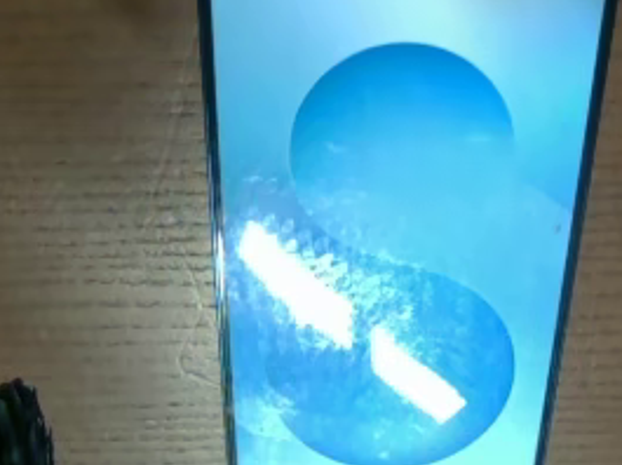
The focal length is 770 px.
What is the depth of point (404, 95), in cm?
14.4
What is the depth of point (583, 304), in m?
0.176
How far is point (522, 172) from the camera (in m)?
0.151
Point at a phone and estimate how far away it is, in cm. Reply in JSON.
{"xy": [409, 1], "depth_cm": 13.6}
